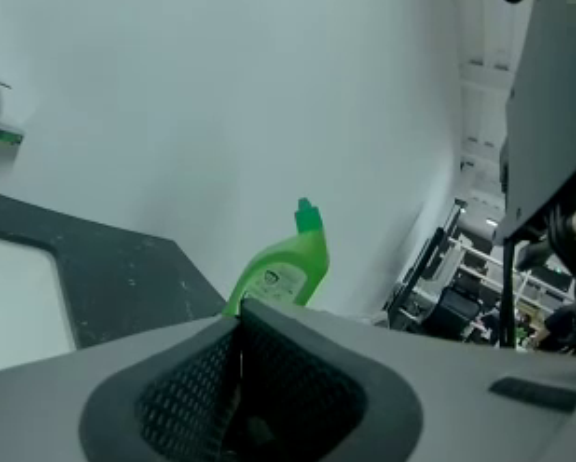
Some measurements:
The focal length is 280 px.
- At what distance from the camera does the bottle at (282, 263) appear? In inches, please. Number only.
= 13.3
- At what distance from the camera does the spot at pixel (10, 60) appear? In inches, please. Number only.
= 9.3
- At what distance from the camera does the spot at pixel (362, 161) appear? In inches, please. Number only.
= 47.9
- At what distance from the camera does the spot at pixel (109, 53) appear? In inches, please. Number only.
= 13.4
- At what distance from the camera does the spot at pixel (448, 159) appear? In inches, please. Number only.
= 114.4
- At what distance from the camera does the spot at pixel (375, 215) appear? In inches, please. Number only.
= 65.7
